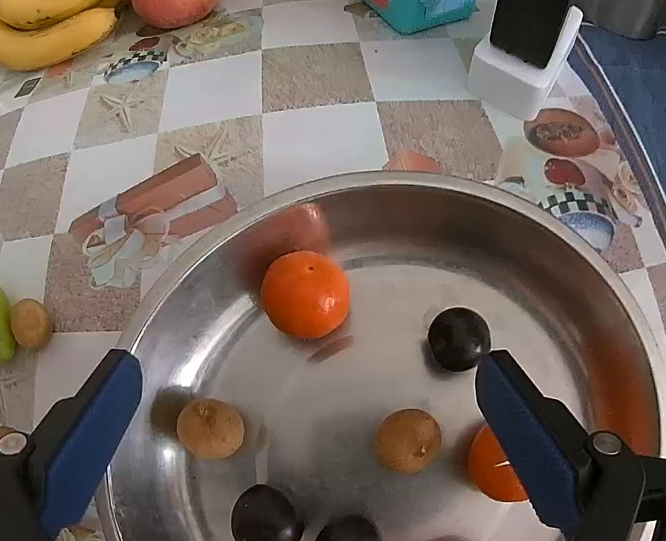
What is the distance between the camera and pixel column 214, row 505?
I'd say 15.9 centimeters.
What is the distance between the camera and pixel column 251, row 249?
I'd say 17.8 centimeters.
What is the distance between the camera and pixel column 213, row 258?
I'd say 17.0 centimeters.
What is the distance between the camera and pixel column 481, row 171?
I'd say 21.3 centimeters.
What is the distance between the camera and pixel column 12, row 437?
I'd say 6.5 centimeters.
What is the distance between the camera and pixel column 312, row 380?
I'd say 18.0 centimeters.
